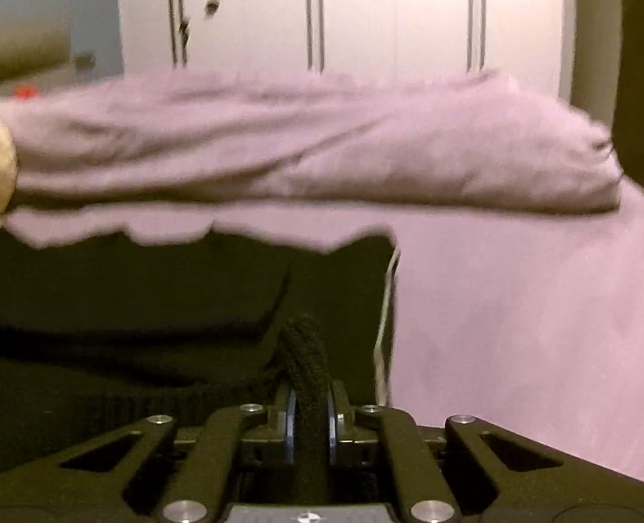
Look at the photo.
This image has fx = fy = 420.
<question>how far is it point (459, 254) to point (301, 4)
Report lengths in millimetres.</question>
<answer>1916</answer>
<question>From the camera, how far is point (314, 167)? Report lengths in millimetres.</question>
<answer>603</answer>
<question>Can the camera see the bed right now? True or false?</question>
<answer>True.</answer>
